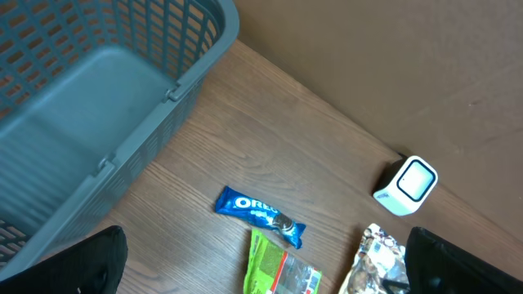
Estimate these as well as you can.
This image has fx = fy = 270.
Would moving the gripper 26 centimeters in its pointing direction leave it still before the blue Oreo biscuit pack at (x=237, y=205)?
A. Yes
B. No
A. Yes
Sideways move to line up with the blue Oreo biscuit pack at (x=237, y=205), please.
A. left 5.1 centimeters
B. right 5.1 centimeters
A. left 5.1 centimeters
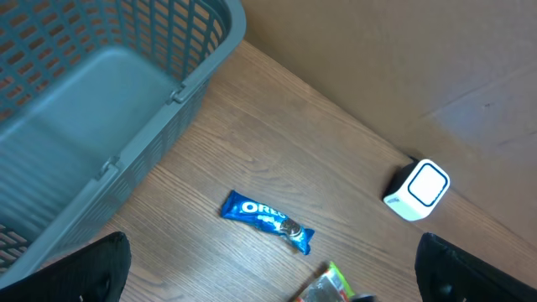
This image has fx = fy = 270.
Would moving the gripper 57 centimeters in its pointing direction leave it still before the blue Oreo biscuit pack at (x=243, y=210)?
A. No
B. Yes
A. No
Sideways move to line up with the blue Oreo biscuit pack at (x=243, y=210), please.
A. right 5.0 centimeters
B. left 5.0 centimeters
B. left 5.0 centimeters
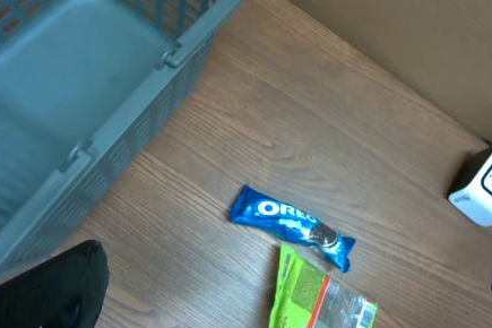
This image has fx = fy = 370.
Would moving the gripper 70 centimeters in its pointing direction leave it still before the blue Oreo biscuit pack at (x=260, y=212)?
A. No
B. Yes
A. No
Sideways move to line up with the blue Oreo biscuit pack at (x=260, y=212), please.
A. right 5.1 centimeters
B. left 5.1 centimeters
B. left 5.1 centimeters
